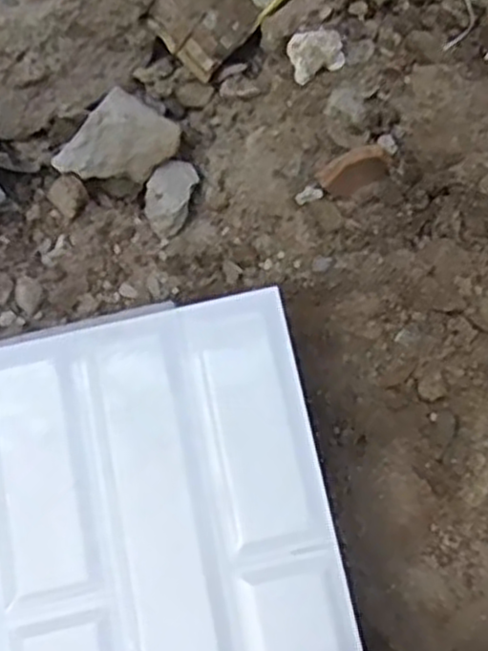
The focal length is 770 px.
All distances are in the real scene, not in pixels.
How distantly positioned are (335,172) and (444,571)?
315 millimetres

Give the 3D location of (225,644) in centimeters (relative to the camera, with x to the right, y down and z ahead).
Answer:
(-1.1, 20.4, 49.2)

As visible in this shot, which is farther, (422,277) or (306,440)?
(422,277)

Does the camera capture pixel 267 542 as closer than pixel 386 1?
Yes

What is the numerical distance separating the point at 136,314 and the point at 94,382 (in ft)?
0.188

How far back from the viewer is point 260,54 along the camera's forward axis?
0.611 metres

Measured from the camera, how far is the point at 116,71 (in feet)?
2.052

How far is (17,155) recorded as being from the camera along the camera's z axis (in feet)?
2.079

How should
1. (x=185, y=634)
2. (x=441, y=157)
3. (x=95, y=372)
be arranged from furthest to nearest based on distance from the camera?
(x=441, y=157) > (x=95, y=372) > (x=185, y=634)

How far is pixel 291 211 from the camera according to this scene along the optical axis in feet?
2.028

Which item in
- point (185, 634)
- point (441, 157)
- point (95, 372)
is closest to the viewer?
point (185, 634)

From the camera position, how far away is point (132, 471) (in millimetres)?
527

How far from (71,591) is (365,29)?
44.8 centimetres

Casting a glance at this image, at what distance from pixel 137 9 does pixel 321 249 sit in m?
0.233

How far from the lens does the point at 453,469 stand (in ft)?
1.974

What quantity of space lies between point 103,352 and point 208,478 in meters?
0.116

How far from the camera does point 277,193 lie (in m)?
0.615

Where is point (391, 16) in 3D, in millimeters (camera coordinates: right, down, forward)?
(111, -234, 573)

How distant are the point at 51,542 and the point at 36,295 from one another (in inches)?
7.75

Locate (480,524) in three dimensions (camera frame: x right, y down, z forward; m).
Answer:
(0.183, 0.154, 0.584)

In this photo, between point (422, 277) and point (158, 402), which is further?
point (422, 277)

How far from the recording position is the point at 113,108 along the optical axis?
23.19 inches

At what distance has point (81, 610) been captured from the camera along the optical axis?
0.506 meters
